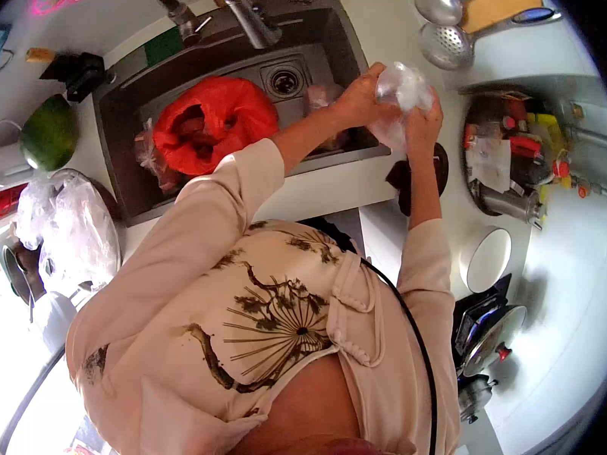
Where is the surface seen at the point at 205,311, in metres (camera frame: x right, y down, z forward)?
(-0.065, 0.057, 0.139)

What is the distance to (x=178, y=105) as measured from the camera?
1.407 feet

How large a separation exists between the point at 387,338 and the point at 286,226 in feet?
0.861

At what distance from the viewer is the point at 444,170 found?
451 mm

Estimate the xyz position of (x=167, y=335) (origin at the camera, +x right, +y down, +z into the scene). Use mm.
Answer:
(-82, 67, 113)

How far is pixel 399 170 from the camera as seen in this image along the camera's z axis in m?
0.486

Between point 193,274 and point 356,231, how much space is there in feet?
4.094

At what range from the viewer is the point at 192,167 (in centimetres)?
48.0

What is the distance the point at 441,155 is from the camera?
0.441 m

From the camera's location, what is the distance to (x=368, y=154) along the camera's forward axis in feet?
1.562

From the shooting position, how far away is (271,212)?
522 millimetres

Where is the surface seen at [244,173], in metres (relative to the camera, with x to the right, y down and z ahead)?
(-0.075, -0.070, 0.287)

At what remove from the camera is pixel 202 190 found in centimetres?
24.9

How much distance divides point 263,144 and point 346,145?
0.382 metres

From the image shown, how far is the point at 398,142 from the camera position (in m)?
0.395
